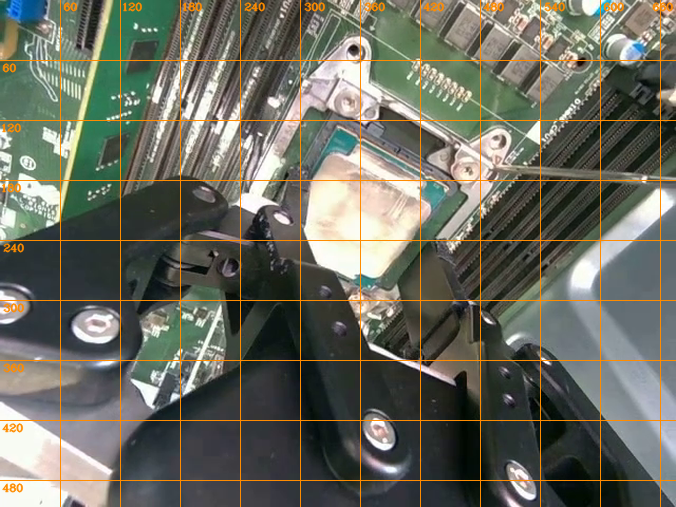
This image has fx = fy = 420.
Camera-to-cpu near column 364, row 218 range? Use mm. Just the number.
149
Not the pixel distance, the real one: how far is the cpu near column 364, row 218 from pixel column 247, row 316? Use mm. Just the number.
63
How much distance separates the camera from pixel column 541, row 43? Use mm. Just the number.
123
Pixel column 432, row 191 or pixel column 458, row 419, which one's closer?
pixel column 458, row 419
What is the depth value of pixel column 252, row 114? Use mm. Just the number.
135
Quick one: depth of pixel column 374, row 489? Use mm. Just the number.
58
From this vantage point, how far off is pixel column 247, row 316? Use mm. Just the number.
103
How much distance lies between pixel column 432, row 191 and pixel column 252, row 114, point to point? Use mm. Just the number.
66
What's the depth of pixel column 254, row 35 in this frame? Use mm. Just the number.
122
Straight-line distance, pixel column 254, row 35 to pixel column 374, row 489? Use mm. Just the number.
119
